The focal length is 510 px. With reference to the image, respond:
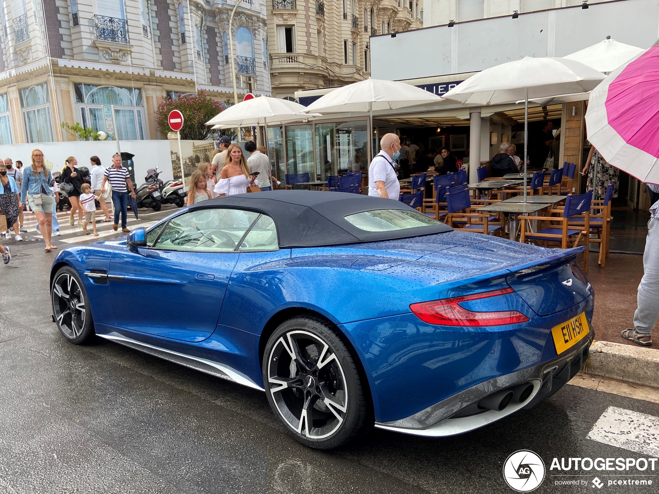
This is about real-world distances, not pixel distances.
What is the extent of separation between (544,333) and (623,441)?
93 cm

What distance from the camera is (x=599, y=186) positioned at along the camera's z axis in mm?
9766

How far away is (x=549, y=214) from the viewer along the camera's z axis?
27.1 feet

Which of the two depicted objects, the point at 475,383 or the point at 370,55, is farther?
the point at 370,55

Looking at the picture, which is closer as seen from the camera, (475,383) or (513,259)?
(475,383)

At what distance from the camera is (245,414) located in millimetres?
3199

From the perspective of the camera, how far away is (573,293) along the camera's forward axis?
2.65 meters

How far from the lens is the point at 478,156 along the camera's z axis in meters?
13.9

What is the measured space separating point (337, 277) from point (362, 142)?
13432 millimetres

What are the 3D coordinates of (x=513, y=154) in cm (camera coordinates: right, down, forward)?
(458, -230, 1284)

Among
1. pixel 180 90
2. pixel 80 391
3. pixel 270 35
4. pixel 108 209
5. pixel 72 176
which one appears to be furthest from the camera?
pixel 270 35

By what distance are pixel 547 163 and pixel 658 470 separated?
509 inches

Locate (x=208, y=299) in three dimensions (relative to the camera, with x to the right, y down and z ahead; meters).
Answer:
(-0.76, 0.33, 3.21)

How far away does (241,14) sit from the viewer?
110ft

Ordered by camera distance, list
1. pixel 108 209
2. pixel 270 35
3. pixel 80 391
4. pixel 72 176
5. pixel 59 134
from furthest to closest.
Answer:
pixel 270 35, pixel 59 134, pixel 108 209, pixel 72 176, pixel 80 391

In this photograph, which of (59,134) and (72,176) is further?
(59,134)

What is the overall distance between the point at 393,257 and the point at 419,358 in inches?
25.7

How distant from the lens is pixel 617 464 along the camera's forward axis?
8.43ft

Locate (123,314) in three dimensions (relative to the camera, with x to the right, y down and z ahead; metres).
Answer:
(-1.58, 0.52, 3.94)

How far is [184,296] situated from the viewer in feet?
11.1

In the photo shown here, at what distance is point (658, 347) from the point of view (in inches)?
149

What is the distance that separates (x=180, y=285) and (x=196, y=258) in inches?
8.0

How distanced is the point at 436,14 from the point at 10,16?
2072cm
